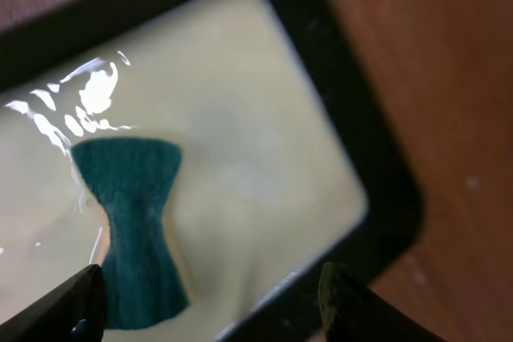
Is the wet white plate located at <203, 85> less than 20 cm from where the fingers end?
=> yes
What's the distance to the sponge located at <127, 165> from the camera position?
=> 13.5 cm
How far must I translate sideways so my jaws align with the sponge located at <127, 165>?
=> 3.7 cm to the left
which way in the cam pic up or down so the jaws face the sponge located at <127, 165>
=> up
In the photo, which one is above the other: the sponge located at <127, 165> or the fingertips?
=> the sponge located at <127, 165>
